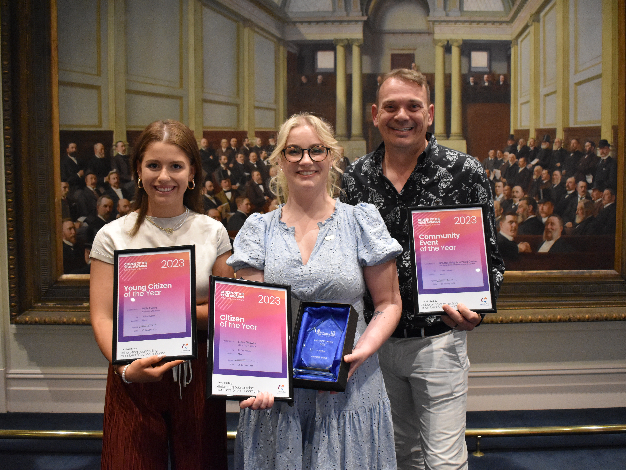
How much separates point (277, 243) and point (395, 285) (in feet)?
1.63

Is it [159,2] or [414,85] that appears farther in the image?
[159,2]

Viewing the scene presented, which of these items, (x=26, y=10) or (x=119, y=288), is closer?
(x=119, y=288)

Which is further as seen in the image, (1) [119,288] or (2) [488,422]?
(2) [488,422]

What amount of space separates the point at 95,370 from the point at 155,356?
104 inches

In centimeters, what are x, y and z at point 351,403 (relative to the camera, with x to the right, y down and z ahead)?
(14, 61, 163)

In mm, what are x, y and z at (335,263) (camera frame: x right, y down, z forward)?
(82, 103, 1652)

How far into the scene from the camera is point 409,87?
2094mm

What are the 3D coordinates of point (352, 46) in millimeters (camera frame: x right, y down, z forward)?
(319, -1511, 3605)

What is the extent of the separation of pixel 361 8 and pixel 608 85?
2.09 metres

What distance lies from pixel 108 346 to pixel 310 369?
80 centimetres

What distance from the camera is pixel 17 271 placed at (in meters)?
3.63

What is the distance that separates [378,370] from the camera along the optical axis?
5.70ft

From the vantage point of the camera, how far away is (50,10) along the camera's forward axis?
137 inches

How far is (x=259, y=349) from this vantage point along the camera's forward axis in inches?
59.8

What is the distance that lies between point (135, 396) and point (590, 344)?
3.71m

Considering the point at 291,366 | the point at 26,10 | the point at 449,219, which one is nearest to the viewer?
the point at 291,366

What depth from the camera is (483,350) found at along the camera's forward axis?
3.80 m

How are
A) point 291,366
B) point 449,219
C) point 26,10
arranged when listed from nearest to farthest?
point 291,366 → point 449,219 → point 26,10

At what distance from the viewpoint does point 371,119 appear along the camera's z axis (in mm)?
3635

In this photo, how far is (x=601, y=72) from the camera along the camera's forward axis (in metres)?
3.63

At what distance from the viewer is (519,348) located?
149 inches

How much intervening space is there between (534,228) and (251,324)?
9.70 feet
